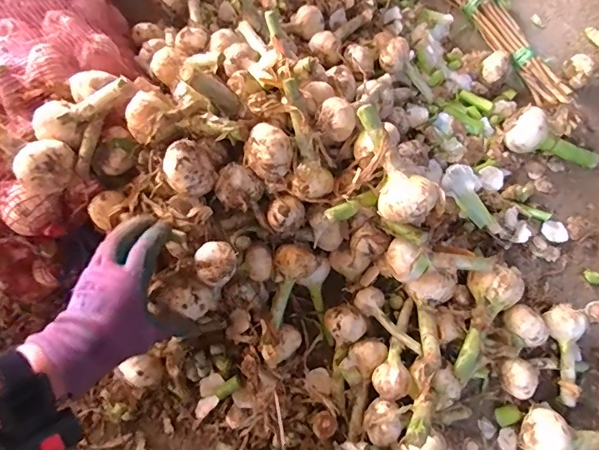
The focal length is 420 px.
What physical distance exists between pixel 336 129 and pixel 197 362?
1.050 feet

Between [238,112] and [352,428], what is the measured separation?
0.377 metres

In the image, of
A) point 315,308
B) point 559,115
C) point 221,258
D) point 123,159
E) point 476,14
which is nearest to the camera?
point 221,258

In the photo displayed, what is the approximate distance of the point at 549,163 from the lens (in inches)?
23.63

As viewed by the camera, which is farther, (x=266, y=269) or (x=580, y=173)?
(x=580, y=173)

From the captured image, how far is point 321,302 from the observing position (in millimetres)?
537

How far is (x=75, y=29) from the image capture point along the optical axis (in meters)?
0.579

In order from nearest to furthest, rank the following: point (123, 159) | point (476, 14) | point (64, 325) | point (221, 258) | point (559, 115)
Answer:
point (64, 325) → point (221, 258) → point (123, 159) → point (559, 115) → point (476, 14)

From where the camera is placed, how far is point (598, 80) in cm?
65.1

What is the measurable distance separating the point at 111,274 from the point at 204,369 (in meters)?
0.188

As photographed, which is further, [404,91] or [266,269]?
[404,91]

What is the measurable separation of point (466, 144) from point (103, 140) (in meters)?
0.475

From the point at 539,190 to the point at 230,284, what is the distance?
458 millimetres

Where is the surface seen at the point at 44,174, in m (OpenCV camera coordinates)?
(-0.249, -0.050, 0.437)

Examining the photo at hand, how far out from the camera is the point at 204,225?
475 millimetres

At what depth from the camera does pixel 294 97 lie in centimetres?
44.4

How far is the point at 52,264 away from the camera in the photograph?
53.0cm

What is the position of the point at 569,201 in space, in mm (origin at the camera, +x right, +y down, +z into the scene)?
(397, -34, 589)

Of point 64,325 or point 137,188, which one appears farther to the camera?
point 137,188

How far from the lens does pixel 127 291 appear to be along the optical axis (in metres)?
0.385

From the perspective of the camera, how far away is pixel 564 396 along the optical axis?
0.478 m

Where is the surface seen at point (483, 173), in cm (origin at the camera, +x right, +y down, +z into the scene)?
(26.2, -7.3, 58.0)

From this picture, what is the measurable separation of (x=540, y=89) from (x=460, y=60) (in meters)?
0.131
